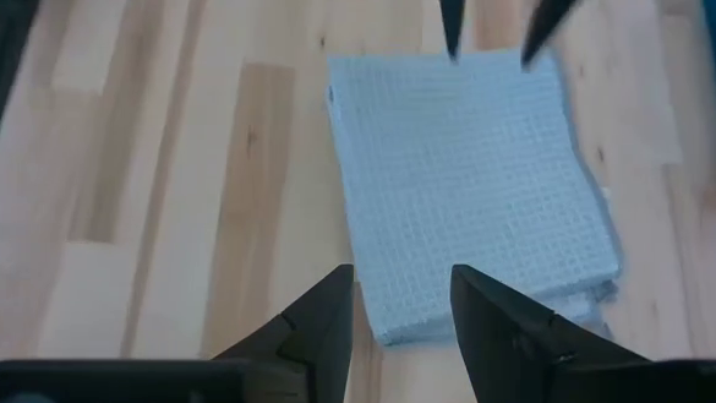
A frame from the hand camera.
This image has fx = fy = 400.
Input: distance from camera to point x=111, y=338?
Output: I'd say 0.227 m.
Input: How far is it from point x=529, y=126 over to point x=149, y=233?
Output: I get 0.277 m.
Input: Which is closer: point x=579, y=341, point x=523, y=283?
Output: Point x=579, y=341 is the nearer one.
Input: How far away from the viewer does point x=149, y=233 sit?
Output: Looks like 0.247 m.
Input: What's the depth to point x=529, y=126?
Output: Estimated at 0.301 m.
Input: What's the depth to point x=353, y=142?
Output: Estimated at 0.273 m.
Input: Can you tell how far point x=65, y=45 is from the camera?
Output: 0.275 m or so.
